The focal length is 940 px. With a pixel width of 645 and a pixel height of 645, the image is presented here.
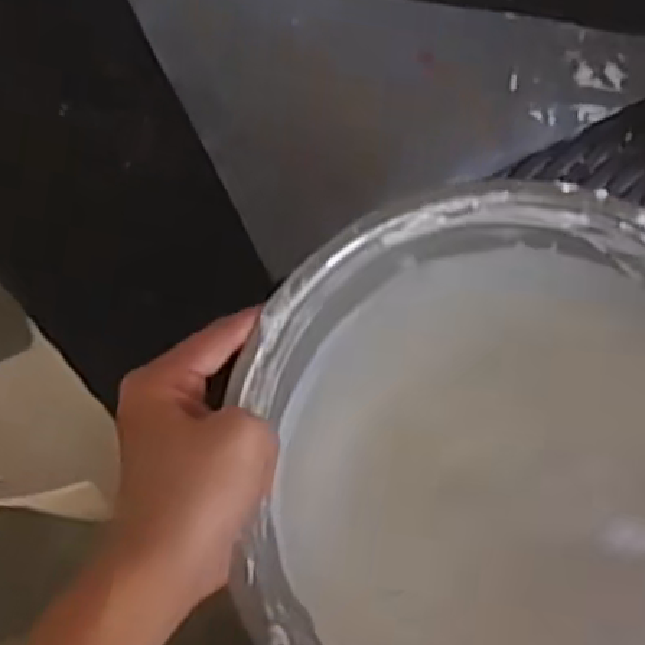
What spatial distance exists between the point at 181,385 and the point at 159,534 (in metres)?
0.060

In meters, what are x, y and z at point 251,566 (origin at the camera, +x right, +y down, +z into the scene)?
(-0.029, 0.099, 0.397)

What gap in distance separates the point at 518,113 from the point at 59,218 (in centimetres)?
26.4

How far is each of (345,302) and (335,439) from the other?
0.066 meters

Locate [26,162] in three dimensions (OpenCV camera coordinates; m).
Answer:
(-0.167, -0.091, 0.530)

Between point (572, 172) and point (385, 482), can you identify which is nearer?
point (385, 482)

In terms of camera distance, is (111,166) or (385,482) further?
(111,166)

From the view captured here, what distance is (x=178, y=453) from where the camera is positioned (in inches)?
14.62

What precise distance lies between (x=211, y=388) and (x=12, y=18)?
0.284m

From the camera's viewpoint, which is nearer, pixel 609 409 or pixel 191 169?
pixel 609 409

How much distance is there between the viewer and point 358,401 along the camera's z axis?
1.506 feet

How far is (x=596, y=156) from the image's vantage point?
20.12 inches

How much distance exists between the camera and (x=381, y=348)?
18.07 inches

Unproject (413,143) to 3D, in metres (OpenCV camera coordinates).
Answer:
(0.052, -0.102, 0.521)

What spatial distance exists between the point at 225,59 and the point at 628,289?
0.259 m

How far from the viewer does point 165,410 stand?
0.378 m

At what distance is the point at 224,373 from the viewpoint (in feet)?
1.315

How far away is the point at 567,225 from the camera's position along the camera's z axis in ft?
1.346

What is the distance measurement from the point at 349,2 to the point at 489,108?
103mm

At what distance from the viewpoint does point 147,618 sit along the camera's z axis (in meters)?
0.358

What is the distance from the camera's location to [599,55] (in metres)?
0.514
